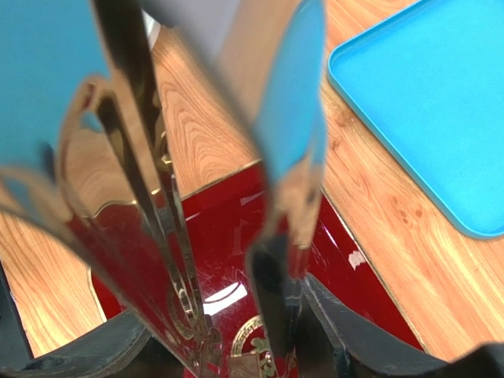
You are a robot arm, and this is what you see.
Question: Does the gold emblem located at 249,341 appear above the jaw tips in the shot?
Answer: No.

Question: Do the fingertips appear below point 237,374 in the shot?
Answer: No.

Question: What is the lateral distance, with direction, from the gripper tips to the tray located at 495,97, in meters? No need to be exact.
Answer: 0.20 m right, roughly.

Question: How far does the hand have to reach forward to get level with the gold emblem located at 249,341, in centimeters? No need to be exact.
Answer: 4 cm more.

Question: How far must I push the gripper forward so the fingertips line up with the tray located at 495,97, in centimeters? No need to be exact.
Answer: 21 cm in the pointing direction.

